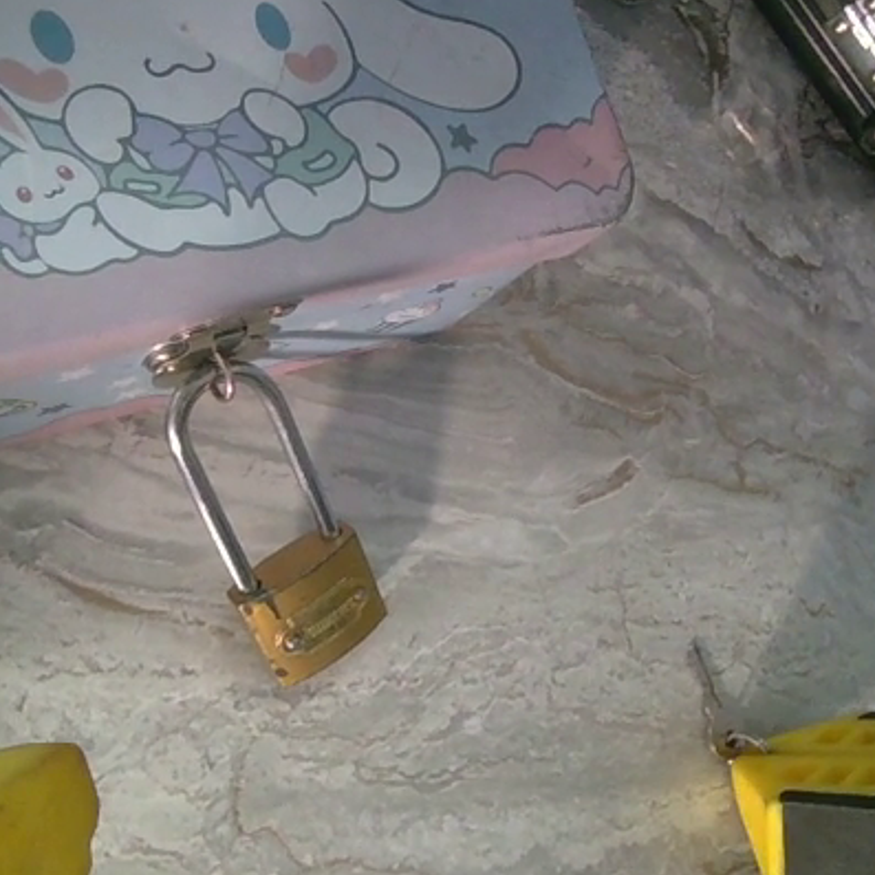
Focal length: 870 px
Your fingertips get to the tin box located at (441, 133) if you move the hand 1 cm to the left, 6 cm up and 10 cm forward.
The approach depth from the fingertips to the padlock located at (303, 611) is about 8 cm.
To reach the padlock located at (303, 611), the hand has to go left.
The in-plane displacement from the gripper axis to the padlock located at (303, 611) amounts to 4 cm to the left and 4 cm down.
